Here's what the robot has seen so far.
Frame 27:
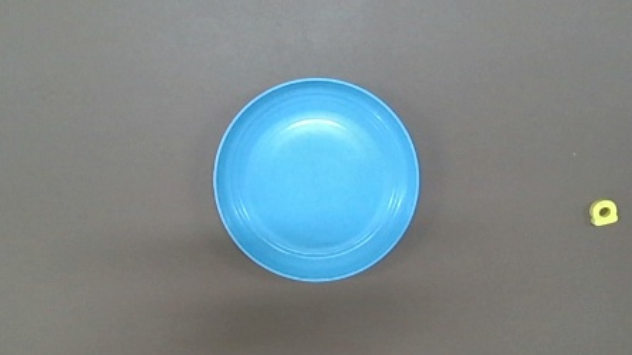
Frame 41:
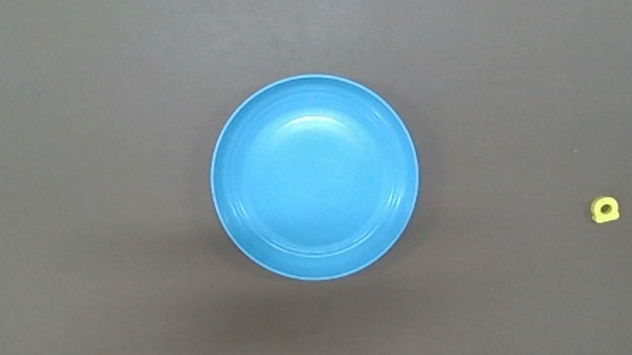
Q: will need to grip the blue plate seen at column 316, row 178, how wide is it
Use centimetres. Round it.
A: 20
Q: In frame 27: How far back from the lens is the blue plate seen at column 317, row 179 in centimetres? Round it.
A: 55
